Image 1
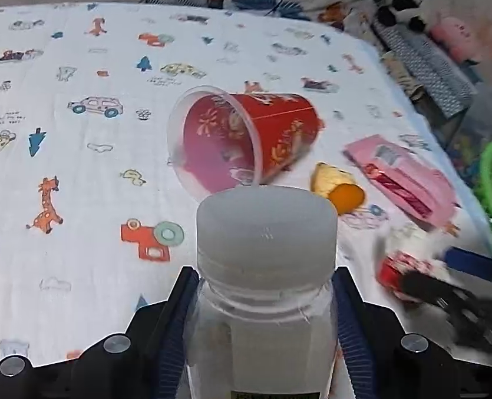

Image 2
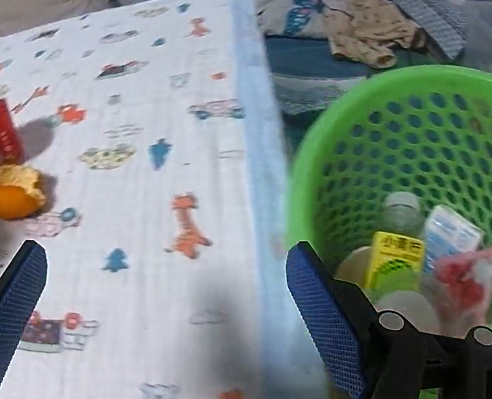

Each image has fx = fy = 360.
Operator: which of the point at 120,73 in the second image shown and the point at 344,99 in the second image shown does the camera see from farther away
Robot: point at 120,73 in the second image shown
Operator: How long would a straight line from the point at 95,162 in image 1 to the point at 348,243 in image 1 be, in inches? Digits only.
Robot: 8.7
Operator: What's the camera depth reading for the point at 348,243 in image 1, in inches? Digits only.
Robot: 11.7
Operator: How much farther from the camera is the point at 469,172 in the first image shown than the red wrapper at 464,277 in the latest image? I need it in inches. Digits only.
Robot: 23.9
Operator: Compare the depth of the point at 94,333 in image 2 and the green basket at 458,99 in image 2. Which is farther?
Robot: green basket at 458,99 in image 2
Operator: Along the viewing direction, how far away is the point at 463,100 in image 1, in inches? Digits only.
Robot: 37.5
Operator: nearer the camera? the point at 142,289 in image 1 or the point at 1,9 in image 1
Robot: point at 142,289 in image 1
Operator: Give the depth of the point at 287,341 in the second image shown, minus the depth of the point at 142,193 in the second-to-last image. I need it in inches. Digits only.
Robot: -3.3
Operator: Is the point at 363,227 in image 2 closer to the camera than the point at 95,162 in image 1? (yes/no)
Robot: No
